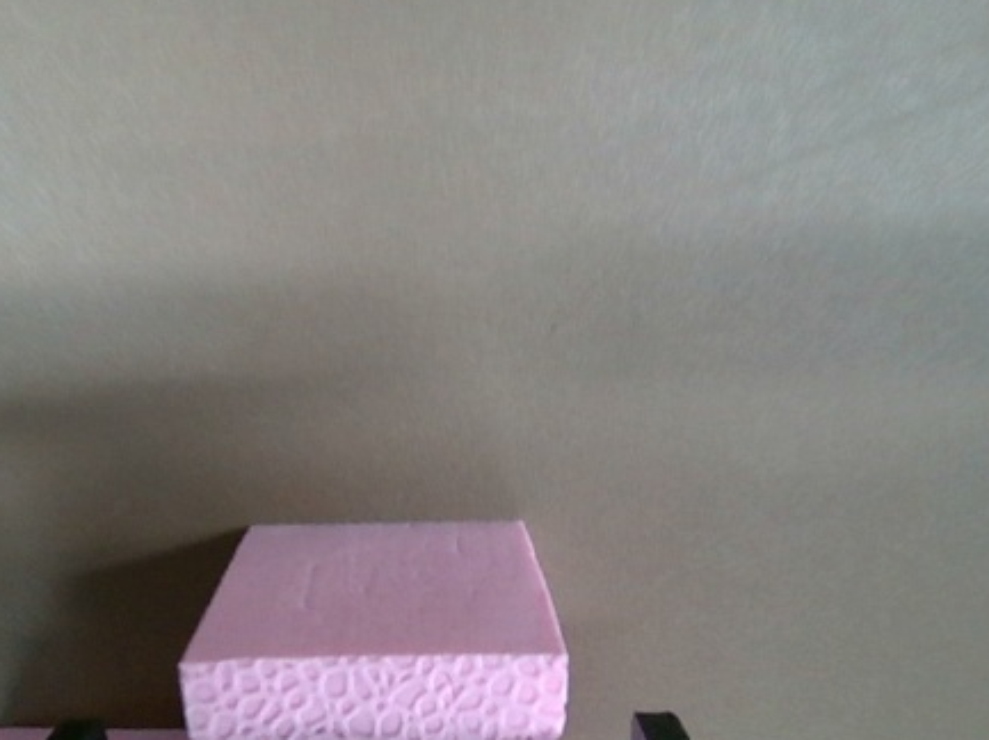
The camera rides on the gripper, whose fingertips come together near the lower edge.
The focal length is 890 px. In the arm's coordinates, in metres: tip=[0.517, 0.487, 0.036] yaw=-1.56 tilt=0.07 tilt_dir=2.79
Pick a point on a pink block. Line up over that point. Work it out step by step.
Pink block: pixel (375, 668)
Going straight down, the gripper lands at: (371, 732)
Offset right in the picture ≈ 0.003 m
Offset up in the picture ≈ 0.026 m
Picture right, in the arm's axes = (cos(yaw), sin(yaw)) = (cos(-1.56), sin(-1.56)) = (0.011, -1.000)
Picture up, in the arm's axes = (-sin(yaw), cos(yaw)) = (1.000, 0.011)
Move = offset right · picture right + offset up · picture up = 0.003 · (0.011, -1.000) + 0.026 · (1.000, 0.011) = (0.026, -0.003) m
Target = tip + move = (0.517, 0.487) + (0.026, -0.003) = (0.543, 0.484) m
Length of the move = √(0.026² + (-0.003)²) = 0.026 m
Lined up before the move (within 0.02 m)? 0.026 ≥ 0.02, so no
